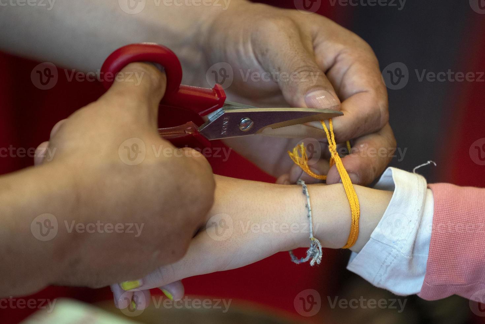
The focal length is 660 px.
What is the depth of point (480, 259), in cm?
42.0
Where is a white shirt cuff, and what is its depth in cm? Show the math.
Location: (399, 236)
Endpoints: (387, 289), (412, 173)
Apparent size = √((412 - 387)² + (289 - 173)²) = 119 px
Physical size ≈ 7.8 cm
Distance from the camera = focal length × physical size / apparent size = 660 × 7.8 / 119 = 43.3 cm
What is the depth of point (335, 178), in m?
0.46
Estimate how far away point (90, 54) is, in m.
0.57
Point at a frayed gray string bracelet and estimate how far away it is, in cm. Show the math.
Location: (313, 241)
Endpoints: (303, 180), (310, 264)
Apparent size = √((310 - 303)² + (264 - 180)²) = 84 px
Physical size ≈ 5.5 cm
Distance from the camera = focal length × physical size / apparent size = 660 × 5.5 / 84 = 43.2 cm
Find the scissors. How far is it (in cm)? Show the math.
Location: (207, 103)
Endpoints: (103, 64), (341, 114)
Apparent size = √((341 - 103)² + (114 - 64)²) = 243 px
Physical size ≈ 15.7 cm
Distance from the camera = focal length × physical size / apparent size = 660 × 15.7 / 243 = 42.6 cm
